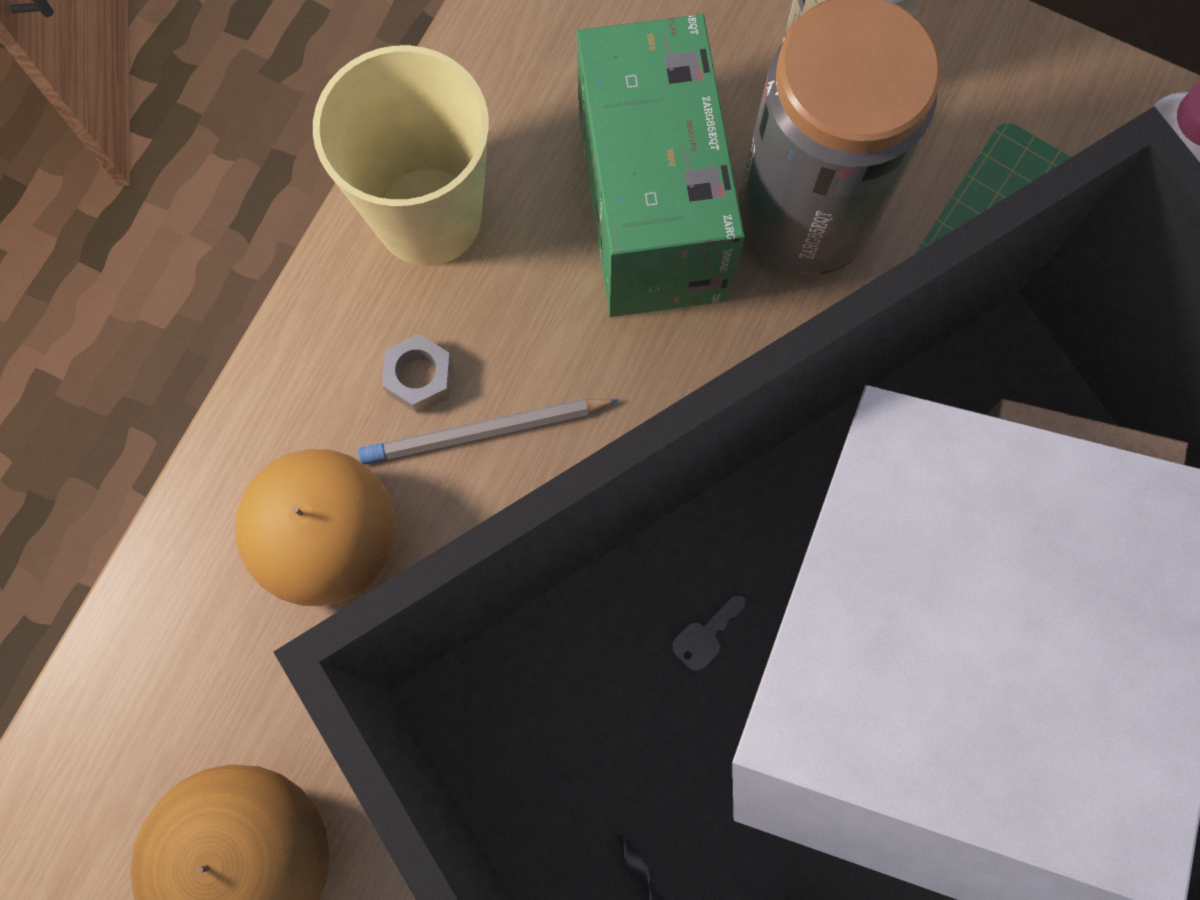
the nut grip opening:
36 mm
the box at x=658, y=165 breadth:
67 mm
length of the box at x=658, y=165:
140 mm
estimated depth of the box at x=658, y=165:
614 mm
